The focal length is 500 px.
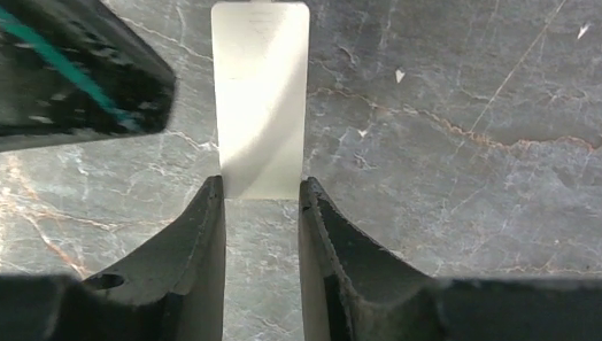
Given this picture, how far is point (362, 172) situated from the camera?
0.610 ft

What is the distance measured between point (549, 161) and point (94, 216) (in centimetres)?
17.4

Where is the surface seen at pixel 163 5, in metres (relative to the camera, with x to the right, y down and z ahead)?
(-0.044, -0.053, 0.152)

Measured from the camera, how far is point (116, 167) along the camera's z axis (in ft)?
0.605

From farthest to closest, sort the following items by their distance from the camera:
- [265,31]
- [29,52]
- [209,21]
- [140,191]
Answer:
[140,191]
[209,21]
[265,31]
[29,52]

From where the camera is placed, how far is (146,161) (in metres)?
0.183

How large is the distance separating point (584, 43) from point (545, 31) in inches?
0.53

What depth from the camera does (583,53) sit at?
0.161 metres

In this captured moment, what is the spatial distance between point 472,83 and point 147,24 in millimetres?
109

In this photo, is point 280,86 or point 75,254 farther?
point 75,254

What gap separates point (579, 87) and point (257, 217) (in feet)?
0.400

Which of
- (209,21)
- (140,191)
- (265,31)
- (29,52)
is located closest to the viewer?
(29,52)

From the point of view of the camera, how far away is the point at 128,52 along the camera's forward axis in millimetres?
73

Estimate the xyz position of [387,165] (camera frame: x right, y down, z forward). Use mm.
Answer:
(31, -2, 184)

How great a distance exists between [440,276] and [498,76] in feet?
0.290

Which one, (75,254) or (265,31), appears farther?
(75,254)

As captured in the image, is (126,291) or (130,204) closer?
(126,291)

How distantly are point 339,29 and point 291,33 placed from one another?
4.1 cm

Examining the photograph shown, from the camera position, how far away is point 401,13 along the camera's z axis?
154 mm

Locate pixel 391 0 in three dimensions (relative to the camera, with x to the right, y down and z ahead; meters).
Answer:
(0.028, -0.053, 0.152)

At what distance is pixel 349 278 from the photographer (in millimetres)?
78

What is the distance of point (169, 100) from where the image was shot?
8.5cm

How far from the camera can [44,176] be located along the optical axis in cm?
18.7
